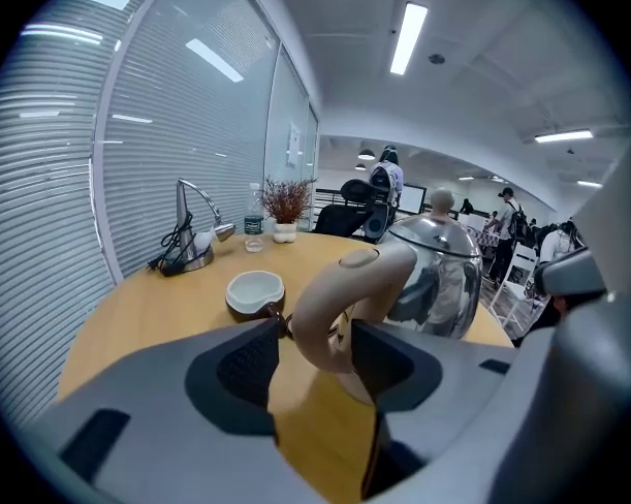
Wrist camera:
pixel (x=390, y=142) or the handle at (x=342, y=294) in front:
the handle at (x=342, y=294)
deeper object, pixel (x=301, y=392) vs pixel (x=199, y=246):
pixel (x=199, y=246)
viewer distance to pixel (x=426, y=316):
10 centimetres
